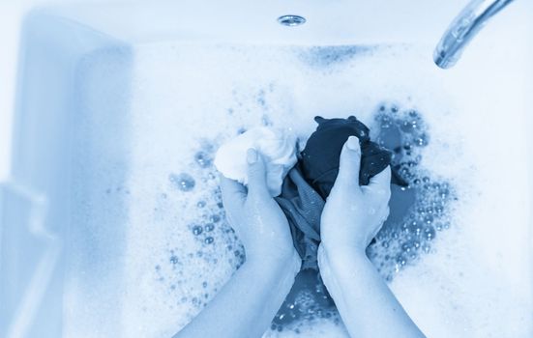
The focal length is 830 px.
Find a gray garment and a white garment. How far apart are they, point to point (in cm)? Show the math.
Gray garment: at (302, 215), depth ≈ 93.8 cm
White garment: at (269, 151), depth ≈ 94.1 cm
Gap in the image plane ≈ 8.2 cm
Depth gap = 94.1 - 93.8 = 0.3 cm
Distance = sqrt(gap in the image plane^2 + depth gap^2) = sqrt(8.2^2 + 0.3^2) = 8.2 cm
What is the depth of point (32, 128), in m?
0.949
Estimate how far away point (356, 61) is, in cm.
107.7
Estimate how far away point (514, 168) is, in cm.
103.1
